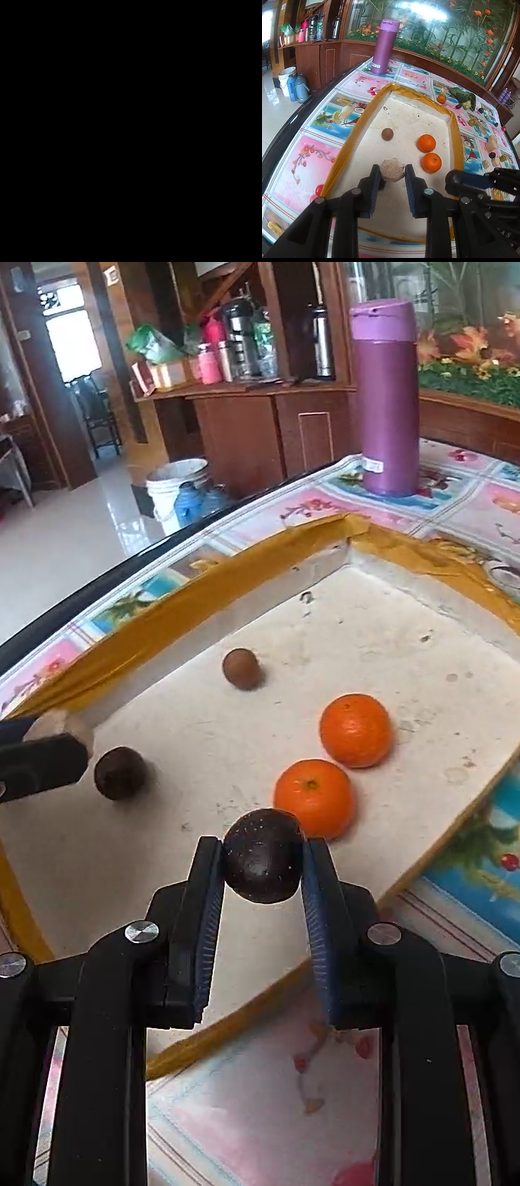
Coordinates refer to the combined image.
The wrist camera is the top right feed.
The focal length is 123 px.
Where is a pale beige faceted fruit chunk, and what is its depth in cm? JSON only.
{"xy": [392, 169], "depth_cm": 11.3}
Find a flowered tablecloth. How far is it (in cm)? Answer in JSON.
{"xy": [310, 158], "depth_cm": 16.6}
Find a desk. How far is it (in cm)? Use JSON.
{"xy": [300, 158], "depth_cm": 15.9}
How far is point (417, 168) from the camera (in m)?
0.206
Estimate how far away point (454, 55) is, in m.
0.998
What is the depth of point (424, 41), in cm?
96.0
